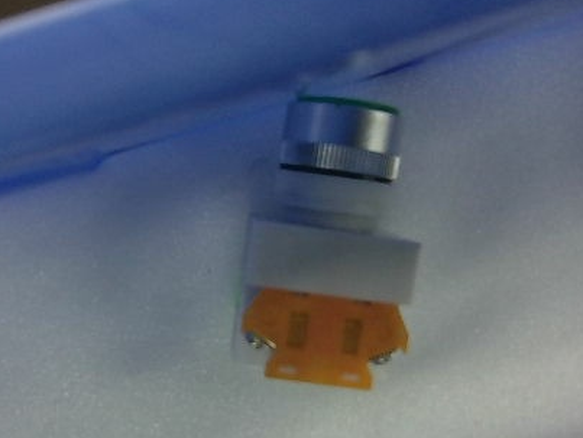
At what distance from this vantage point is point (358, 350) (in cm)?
18.2

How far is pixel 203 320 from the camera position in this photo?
201 mm

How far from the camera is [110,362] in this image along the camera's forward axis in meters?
0.200

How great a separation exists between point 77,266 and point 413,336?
0.341ft

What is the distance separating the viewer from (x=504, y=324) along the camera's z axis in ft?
0.689

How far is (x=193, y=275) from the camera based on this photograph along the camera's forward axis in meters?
0.199

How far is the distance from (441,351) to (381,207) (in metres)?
0.051

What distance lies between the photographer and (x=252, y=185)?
196 mm

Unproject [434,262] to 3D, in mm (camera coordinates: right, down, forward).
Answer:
(43, 13, 205)

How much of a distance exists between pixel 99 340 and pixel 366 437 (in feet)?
0.292

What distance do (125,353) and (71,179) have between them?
2.16 inches

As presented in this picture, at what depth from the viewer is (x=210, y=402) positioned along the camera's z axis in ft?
0.672

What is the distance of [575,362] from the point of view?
0.214 meters

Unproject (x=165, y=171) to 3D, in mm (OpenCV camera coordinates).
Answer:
(-37, -14, 193)

